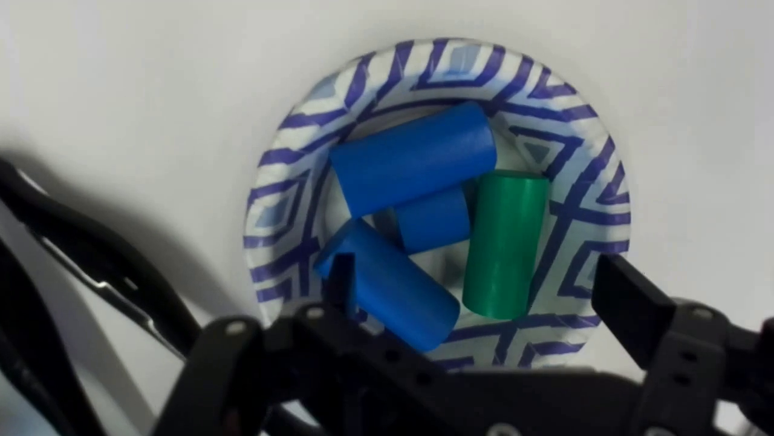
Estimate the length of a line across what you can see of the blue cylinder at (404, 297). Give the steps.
Actual size ~ 6.3 cm
Edge pixels: (330, 240), (449, 332)
Size in the image = sqrt((449 - 330)**2 + (332 - 240)**2) = 150 px
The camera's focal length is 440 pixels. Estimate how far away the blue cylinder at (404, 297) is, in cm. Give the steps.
Distance from the camera = focal length * actual size / size in the image = 440 * 6.3 / 150 = 18.5 cm
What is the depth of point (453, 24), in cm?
18.5
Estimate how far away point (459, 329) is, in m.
0.213
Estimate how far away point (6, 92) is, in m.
0.176
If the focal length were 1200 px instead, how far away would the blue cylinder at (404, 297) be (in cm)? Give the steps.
Distance from the camera = focal length * actual size / size in the image = 1200 * 6.3 / 150 = 50.4 cm
